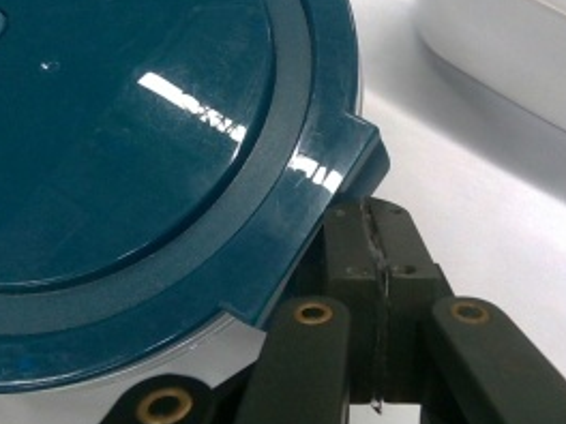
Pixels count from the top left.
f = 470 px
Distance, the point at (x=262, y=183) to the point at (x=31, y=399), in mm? 128 mm
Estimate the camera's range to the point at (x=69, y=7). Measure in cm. 13.8 cm
